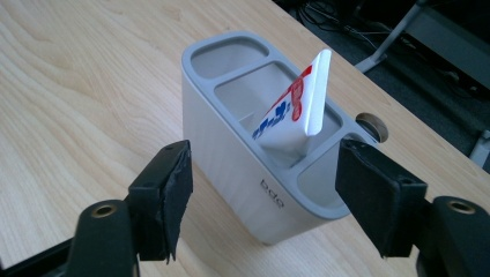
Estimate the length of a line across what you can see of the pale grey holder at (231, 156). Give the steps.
Physical span: about 13.9 cm
Opposite edges: (183, 57), (342, 216)
Span in the image = sqrt((342 - 183)^2 + (216 - 57)^2) = 225 px
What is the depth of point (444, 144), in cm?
35.8
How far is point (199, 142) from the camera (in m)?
0.21
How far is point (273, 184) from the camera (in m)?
0.15
